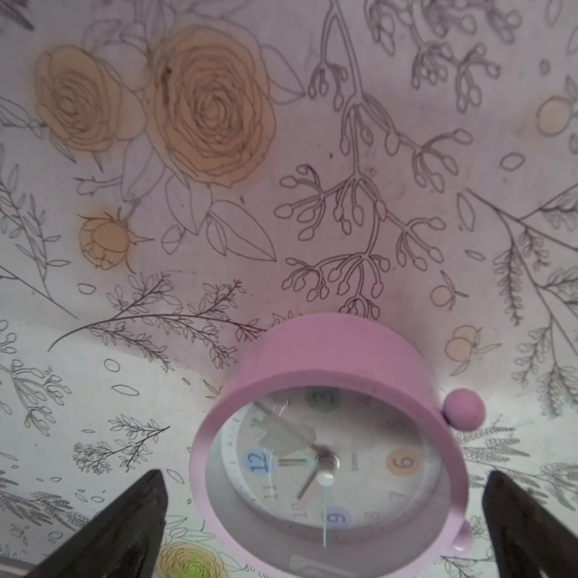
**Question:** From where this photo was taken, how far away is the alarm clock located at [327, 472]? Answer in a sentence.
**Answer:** It's roughly 10.6 centimetres from the lens.

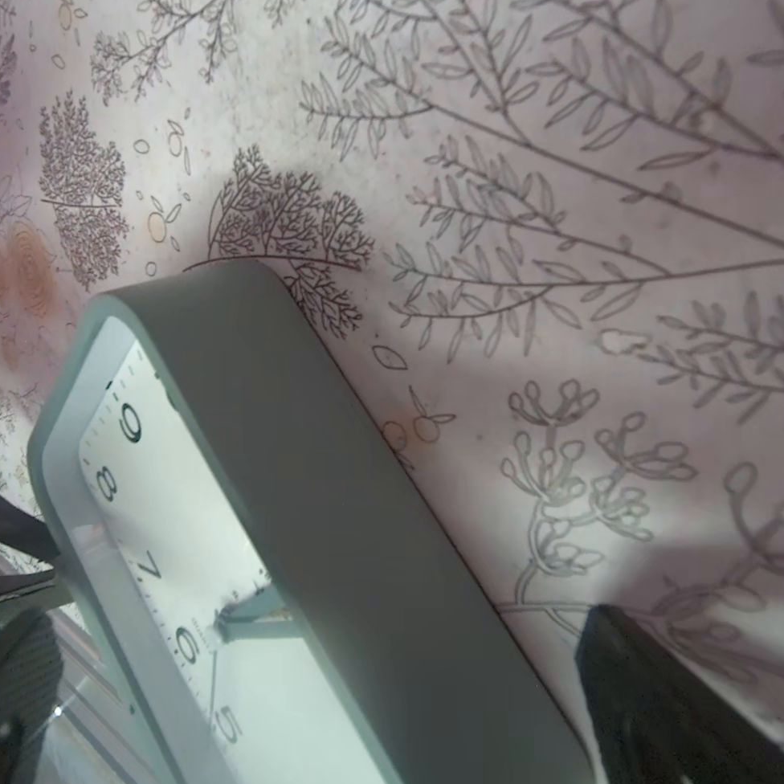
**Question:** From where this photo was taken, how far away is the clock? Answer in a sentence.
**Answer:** It's roughly 9.6 centimetres from the lens.

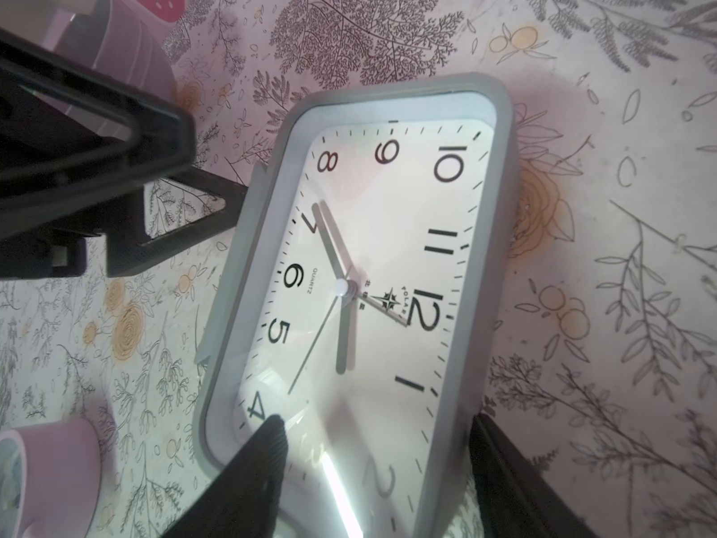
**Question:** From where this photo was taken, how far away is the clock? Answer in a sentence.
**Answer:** It's roughly 11.9 centimetres from the lens.

